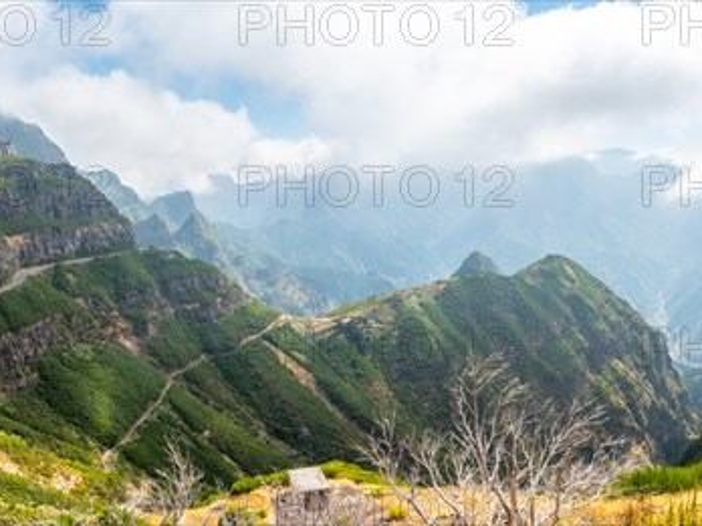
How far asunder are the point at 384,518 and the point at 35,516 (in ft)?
173

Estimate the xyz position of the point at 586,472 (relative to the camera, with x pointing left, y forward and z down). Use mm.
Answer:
(-4254, 12074, 3816)

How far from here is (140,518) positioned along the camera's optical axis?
54132 millimetres

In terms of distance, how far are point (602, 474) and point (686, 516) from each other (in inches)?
279

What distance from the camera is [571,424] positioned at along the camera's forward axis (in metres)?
12.1

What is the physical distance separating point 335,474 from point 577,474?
36.7m

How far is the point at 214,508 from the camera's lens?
140 feet

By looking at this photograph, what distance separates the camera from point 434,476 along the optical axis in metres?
10.3

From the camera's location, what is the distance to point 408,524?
24.3 metres

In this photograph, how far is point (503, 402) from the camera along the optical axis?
11887 millimetres

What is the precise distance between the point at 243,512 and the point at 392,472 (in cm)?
2647

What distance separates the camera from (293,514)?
18.8m

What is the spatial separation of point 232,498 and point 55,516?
32083 millimetres

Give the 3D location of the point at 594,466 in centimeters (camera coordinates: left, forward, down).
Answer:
(-462, 1267, 389)

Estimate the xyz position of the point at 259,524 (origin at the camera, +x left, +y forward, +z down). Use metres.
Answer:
(4.46, 35.40, 13.17)

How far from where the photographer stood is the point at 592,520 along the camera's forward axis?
15.1m

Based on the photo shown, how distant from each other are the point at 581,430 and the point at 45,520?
5842cm

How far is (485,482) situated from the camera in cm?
884
